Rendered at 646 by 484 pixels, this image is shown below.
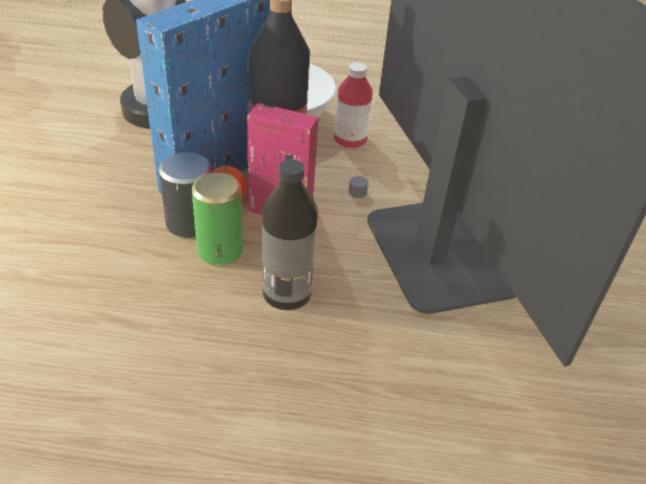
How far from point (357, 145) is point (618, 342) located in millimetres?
543

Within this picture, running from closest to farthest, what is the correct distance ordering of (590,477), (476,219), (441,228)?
(590,477)
(476,219)
(441,228)

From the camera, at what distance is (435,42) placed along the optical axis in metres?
0.903

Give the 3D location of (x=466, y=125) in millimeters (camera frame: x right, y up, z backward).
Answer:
(174, 142, -811)

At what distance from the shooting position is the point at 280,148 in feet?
3.102

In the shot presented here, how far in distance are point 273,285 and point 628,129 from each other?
468mm

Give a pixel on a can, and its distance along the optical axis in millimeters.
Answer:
(180,190), 926 millimeters

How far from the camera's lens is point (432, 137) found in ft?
3.134

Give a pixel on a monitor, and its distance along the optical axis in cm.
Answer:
[526, 130], 72.7 cm

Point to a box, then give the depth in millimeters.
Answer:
[275, 145], 946 millimeters

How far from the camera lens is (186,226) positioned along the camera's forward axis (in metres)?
0.971

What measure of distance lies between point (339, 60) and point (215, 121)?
519 mm

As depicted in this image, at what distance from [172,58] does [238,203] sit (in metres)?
0.212

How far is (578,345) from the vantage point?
704 mm

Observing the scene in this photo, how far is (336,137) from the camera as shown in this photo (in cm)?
119.8

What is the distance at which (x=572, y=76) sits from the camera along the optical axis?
2.098ft

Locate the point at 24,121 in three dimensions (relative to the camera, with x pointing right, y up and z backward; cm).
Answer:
(-54.1, 21.8, -119.4)

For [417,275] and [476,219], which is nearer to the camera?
[476,219]

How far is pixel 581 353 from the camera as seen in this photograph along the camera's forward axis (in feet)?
2.873

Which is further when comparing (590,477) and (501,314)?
(501,314)
